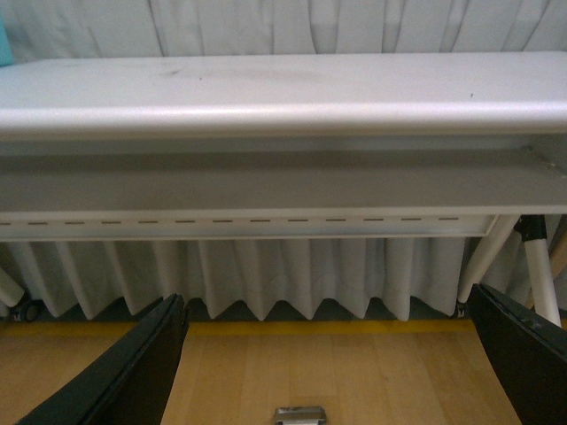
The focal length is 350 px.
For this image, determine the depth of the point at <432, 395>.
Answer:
About 77.6 cm.
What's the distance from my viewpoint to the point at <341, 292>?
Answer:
About 88.5 cm from the camera.
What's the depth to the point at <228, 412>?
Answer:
Depth: 76.4 cm.
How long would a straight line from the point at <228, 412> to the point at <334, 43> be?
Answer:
I get 77.9 cm.
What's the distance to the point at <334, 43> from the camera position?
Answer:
62.9 cm or so.
